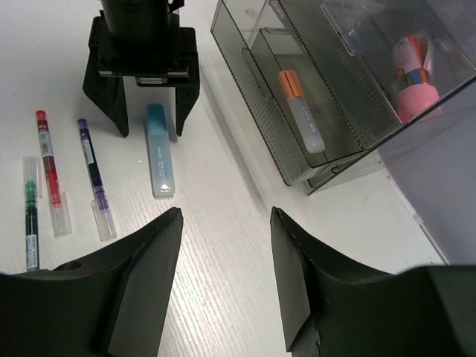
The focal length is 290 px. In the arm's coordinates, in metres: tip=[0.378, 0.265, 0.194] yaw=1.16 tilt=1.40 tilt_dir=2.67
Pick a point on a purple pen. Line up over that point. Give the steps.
Purple pen: pixel (101, 208)
Going straight down, the gripper lands at: (172, 277)
Offset right in the image ≈ -0.081 m
Offset up in the image ≈ 0.060 m
Image right, in the arm's axes = (cos(yaw), sin(yaw)) = (cos(1.16), sin(1.16)) = (0.399, 0.917)
Image up, in the arm's axes = (-sin(yaw), cos(yaw)) = (-0.917, 0.399)
Move = offset right * image right + offset up * image up = -0.081 * (0.399, 0.917) + 0.060 * (-0.917, 0.399) = (-0.087, -0.050) m
Goal = tip + move = (0.378, 0.265) + (-0.087, -0.050) = (0.291, 0.215) m
Length of the move = sqrt((-0.087)^2 + (-0.050)^2) = 0.100 m
Lined up already (within 0.02 m)? 0.100 >= 0.02, so no
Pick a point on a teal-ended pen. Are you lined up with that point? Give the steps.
Teal-ended pen: pixel (156, 124)
Going straight down, the gripper lands at: (172, 277)
Offset right in the image ≈ -0.043 m
Offset up in the image ≈ 0.168 m
Image right, in the arm's axes = (cos(yaw), sin(yaw)) = (cos(1.16), sin(1.16)) = (0.399, 0.917)
Image up, in the arm's axes = (-sin(yaw), cos(yaw)) = (-0.917, 0.399)
Move = offset right * image right + offset up * image up = -0.043 * (0.399, 0.917) + 0.168 * (-0.917, 0.399) = (-0.171, 0.028) m
Goal = tip + move = (0.378, 0.265) + (-0.171, 0.028) = (0.207, 0.293) m
Length of the move = sqrt((-0.171)^2 + 0.028^2) = 0.173 m
Lined up (within 0.02 m)? 0.173 >= 0.02, so no
